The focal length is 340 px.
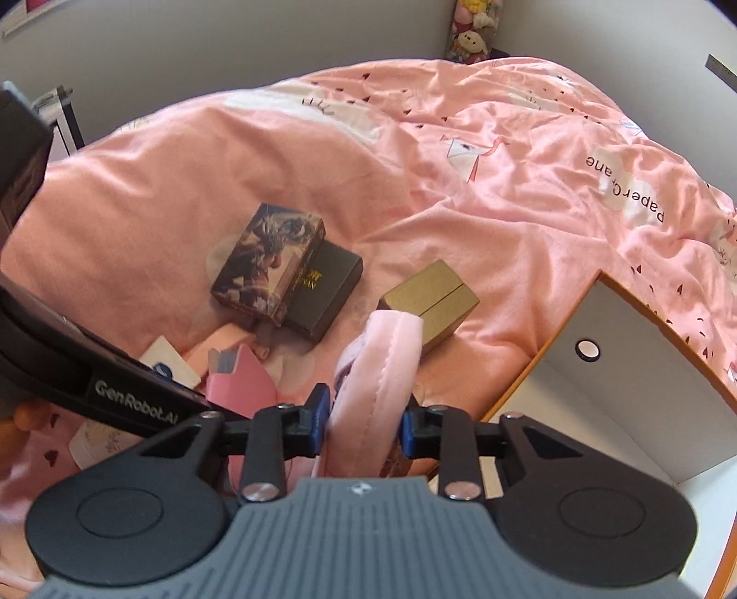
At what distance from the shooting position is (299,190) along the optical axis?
0.30 meters

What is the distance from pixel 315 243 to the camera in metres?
0.26

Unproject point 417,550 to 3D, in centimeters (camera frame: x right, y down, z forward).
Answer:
(0.8, 3.5, 4.0)

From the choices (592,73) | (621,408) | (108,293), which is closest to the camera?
(108,293)

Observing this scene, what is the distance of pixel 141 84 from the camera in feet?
2.82

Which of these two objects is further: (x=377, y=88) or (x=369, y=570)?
(x=377, y=88)

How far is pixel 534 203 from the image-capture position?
363 millimetres

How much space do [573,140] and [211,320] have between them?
570mm

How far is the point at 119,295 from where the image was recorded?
0.20 meters

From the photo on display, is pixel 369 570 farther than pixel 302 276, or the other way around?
pixel 302 276

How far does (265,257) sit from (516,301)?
20.9cm

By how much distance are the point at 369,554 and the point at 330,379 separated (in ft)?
0.69

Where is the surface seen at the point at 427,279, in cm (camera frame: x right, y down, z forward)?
(4.5, -2.0, 23.7)

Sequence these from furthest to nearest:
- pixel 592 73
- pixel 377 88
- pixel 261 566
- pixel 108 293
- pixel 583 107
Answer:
1. pixel 592 73
2. pixel 583 107
3. pixel 377 88
4. pixel 108 293
5. pixel 261 566

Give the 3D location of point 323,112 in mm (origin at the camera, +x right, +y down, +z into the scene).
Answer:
(-48, -239, 371)

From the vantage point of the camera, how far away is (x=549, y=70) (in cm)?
74.6

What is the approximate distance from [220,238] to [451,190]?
0.794 feet

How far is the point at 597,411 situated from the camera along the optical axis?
247 mm

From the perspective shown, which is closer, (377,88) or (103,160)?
(103,160)

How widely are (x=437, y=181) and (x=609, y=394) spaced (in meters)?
0.28

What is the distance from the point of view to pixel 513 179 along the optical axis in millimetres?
380

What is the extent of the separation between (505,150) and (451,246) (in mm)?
239

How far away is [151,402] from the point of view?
96 mm
